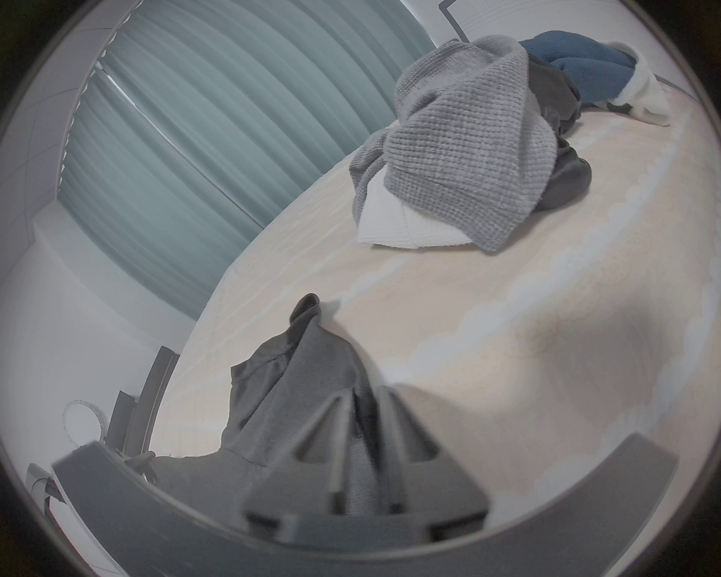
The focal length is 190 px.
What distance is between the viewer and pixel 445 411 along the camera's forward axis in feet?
0.240

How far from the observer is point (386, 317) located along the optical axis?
4.93 inches

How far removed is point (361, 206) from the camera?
19.1 cm

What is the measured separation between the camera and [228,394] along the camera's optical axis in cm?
19.8

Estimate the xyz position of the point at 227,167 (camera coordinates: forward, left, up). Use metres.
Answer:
(1.043, 0.905, 0.824)

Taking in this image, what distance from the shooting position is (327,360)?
11.2 centimetres

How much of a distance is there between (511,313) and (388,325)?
7.0 cm

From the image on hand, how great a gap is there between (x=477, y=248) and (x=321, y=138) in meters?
1.339

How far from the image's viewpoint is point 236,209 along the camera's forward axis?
49.51 inches

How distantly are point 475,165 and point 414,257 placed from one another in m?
0.077

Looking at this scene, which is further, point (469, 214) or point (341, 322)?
point (341, 322)

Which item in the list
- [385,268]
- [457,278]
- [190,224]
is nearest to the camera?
[457,278]

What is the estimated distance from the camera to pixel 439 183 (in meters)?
0.089

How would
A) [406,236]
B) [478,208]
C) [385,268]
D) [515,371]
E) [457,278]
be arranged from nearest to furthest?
[515,371]
[478,208]
[457,278]
[406,236]
[385,268]

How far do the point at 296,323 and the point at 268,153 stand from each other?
139.1 centimetres

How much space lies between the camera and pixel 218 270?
5.268ft

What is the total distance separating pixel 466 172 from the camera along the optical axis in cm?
7.8

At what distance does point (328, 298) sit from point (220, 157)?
150.6 cm

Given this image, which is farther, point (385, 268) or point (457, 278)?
point (385, 268)

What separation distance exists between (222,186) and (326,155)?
0.781 m

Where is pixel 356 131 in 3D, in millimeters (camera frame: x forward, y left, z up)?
(1029, 23, 987)

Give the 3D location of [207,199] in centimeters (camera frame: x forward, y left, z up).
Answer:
(115.8, 114.9, 66.7)

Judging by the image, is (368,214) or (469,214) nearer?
(469,214)
